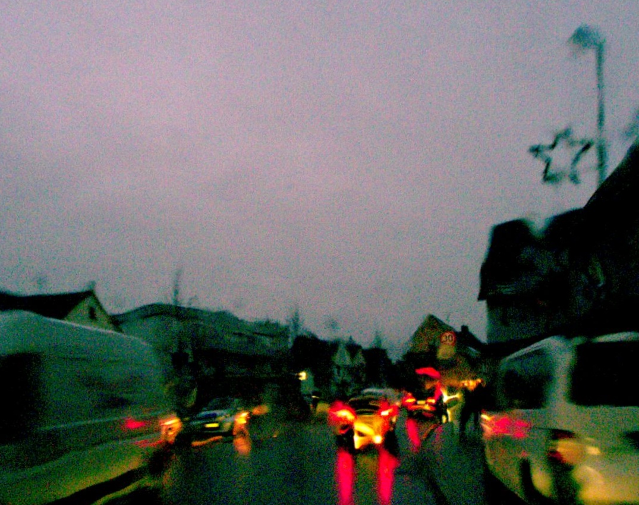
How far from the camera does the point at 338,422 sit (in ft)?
55.8

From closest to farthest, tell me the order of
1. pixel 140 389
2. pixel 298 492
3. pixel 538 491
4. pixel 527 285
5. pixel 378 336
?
pixel 538 491 → pixel 140 389 → pixel 298 492 → pixel 527 285 → pixel 378 336

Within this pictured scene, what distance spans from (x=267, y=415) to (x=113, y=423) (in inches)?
1239

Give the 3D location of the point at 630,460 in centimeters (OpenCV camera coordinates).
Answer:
(262, 169, 463)

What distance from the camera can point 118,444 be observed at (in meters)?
6.73

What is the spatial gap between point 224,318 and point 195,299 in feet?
132

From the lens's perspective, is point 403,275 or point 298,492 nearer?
point 298,492

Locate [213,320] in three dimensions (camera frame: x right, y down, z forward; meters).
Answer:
(-10.95, 6.79, 59.18)

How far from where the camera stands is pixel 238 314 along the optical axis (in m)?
73.2

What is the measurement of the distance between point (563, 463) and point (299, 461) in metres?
8.84

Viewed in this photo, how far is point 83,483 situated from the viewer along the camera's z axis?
5617 mm

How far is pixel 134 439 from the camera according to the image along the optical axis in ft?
23.7

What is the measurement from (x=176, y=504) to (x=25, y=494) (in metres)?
3.21

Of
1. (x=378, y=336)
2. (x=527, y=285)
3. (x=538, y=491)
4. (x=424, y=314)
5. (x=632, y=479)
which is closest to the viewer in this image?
(x=632, y=479)

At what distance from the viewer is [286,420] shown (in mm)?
32020

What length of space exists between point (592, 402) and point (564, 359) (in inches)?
17.4

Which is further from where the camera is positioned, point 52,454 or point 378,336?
point 378,336

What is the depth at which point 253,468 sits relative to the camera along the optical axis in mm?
11382

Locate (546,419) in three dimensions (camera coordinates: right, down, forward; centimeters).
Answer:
(203, 145, 500)

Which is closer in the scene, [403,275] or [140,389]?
[140,389]

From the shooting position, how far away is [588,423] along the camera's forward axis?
15.8 ft

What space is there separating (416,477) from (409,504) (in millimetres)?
2833

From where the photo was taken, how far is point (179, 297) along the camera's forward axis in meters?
21.3
